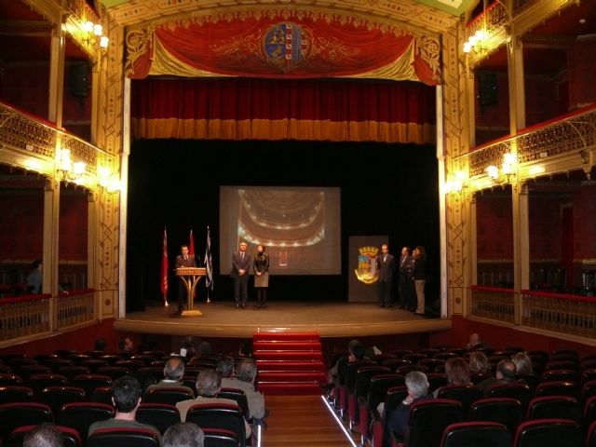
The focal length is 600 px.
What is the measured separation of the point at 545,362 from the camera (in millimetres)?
7340

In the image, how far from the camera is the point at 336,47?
1305cm

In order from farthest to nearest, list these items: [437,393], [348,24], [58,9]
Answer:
[348,24] → [58,9] → [437,393]

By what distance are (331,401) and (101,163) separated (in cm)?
721

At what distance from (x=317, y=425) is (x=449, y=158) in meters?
8.24

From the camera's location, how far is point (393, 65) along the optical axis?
1321 cm

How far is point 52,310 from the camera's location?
10719 mm

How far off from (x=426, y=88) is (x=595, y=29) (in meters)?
3.84

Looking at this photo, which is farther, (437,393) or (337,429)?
(337,429)

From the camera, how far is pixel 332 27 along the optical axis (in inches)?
520

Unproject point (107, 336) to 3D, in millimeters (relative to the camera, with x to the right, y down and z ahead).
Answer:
(-4042, 2401, 12758)

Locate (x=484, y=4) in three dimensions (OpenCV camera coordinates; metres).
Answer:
(3.97, -4.66, 12.77)

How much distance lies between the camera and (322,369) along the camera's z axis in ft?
35.7

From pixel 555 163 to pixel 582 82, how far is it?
3.06m

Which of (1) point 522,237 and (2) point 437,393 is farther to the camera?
(1) point 522,237

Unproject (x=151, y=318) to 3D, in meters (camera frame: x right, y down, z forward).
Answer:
(-3.17, 2.04, 12.99)

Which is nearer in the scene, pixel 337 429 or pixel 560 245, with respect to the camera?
pixel 337 429

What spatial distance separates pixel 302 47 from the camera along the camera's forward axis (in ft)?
42.7

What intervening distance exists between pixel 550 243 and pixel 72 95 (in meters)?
11.8

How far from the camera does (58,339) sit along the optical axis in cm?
1092

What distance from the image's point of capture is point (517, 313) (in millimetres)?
11648

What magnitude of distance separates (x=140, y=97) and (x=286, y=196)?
4704 millimetres

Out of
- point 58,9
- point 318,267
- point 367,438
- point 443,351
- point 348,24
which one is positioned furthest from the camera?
point 318,267
